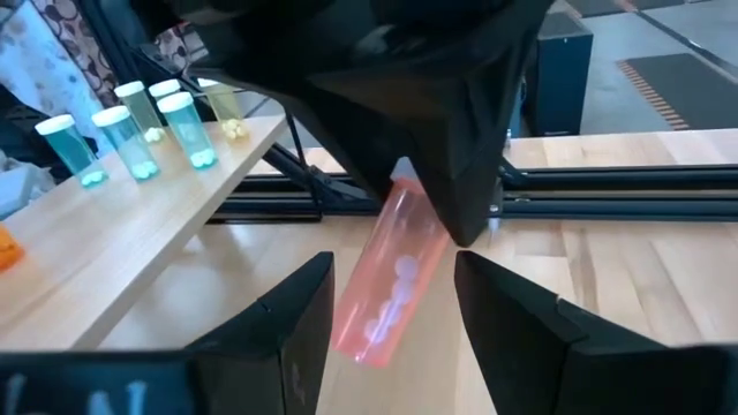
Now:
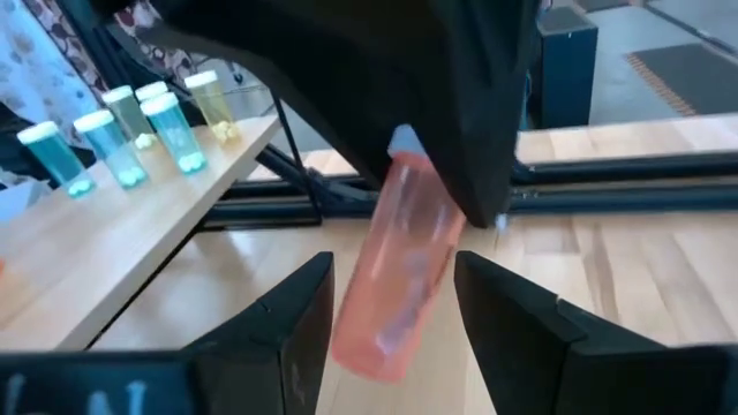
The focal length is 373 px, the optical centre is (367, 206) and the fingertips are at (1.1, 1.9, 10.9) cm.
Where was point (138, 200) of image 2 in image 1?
[151, 193]
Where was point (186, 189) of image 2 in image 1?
[197, 185]
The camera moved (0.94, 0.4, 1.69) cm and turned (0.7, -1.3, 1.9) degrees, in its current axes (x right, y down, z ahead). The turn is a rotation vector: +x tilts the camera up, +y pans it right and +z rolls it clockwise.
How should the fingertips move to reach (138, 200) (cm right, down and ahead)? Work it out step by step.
Same point in image 1: (151, 193)
Lens distortion: small
Without the rotation = (151, 193) rotated by (-0.7, 1.3, -1.9) degrees = (162, 205)
Parallax in x = 162 - 138 = 24 px
Pixels from centre = 162 - 367 = -205 px
Depth = (focal length * move right - pixels from centre * move ahead) / parallax = (373 * 0.94 - (-205) * 1.69) / 24 = (350.62 - (-346.45)) / 24 = 697.07 / 24 = 29.0 cm
Right of the camera = (x - centre x) * depth / focal length = (138 - 367) * 29.0 / 373 = -17.8 cm
Down from the camera = (y - centre y) * depth / focal length = (200 - 206) * 29.0 / 373 = -0.5 cm
Offset = (right, down, depth) - fingertips = (-17.8, -0.5, 29.0) - (1.1, 1.9, 10.9) = (-18.9, -2.4, 18.1) cm
Is that point where the fingertips would close? no
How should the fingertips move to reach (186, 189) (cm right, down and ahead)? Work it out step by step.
Same point in image 1: (197, 185)
Lens distortion: small
Without the rotation = (197, 185) rotated by (-0.7, 1.3, -1.9) degrees = (207, 195)
Parallax in x = 207 - 186 = 21 px
Pixels from centre = 207 - 367 = -160 px
Depth = (focal length * move right - pixels from centre * move ahead) / parallax = (373 * 0.94 - (-160) * 1.69) / 21 = (350.62 - (-270.4)) / 21 = 621.02 / 21 = 29.6 cm
Right of the camera = (x - centre x) * depth / focal length = (186 - 367) * 29.6 / 373 = -14.4 cm
Down from the camera = (y - centre y) * depth / focal length = (189 - 206) * 29.6 / 373 = -1.3 cm
Offset = (right, down, depth) - fingertips = (-14.4, -1.3, 29.6) - (1.1, 1.9, 10.9) = (-15.5, -3.2, 18.7) cm
Is that point where the fingertips would close? no
